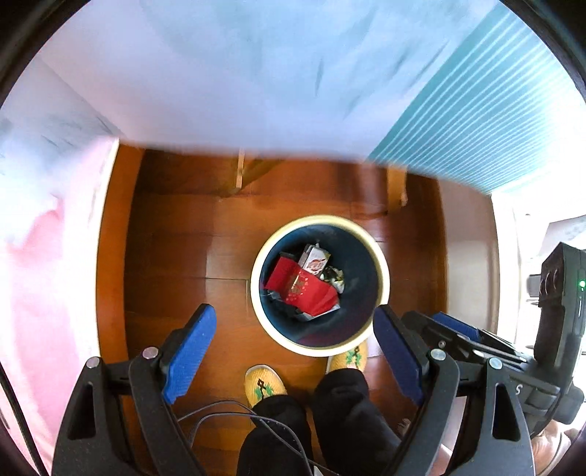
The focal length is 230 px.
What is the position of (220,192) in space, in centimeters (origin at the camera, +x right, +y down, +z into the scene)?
(-20.6, -16.0, 61.4)

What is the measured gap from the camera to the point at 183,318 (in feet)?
1.839

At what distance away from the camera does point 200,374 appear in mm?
544

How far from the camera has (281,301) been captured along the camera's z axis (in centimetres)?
57.2

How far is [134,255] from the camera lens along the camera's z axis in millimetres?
554

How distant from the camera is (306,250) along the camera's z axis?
522 mm

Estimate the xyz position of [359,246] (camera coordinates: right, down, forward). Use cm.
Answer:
(12.7, -0.3, 41.8)

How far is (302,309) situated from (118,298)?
43.2 cm

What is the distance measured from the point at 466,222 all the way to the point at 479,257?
115 millimetres

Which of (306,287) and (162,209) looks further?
(162,209)

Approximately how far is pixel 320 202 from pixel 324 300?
11.51 inches

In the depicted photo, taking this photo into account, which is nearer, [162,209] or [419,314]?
[419,314]

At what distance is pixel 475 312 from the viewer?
0.448m

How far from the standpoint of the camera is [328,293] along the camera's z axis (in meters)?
0.510

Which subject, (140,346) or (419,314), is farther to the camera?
(140,346)

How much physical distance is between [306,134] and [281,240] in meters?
0.304

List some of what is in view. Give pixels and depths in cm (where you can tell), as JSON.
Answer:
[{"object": "thin black cable", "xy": [235, 414]}, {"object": "red packet", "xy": [304, 289], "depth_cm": 51.0}, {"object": "blurred teal striped cloth", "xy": [476, 110]}, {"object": "round bin", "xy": [383, 278], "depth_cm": 38.1}, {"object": "reddish wooden floor", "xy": [176, 256], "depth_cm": 57.7}]

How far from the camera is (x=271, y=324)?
34.4 centimetres
